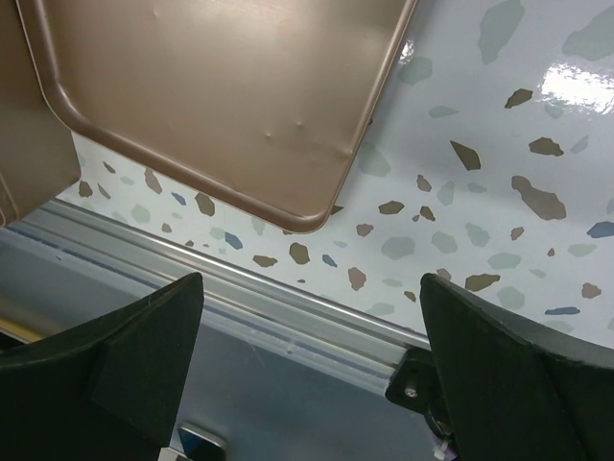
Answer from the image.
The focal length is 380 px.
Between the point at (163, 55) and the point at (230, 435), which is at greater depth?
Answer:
the point at (230, 435)
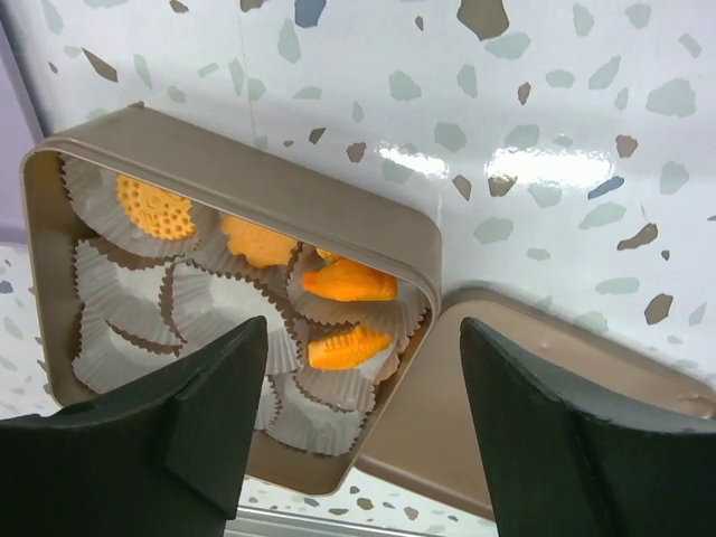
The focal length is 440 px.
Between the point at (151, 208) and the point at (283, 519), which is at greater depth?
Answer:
the point at (283, 519)
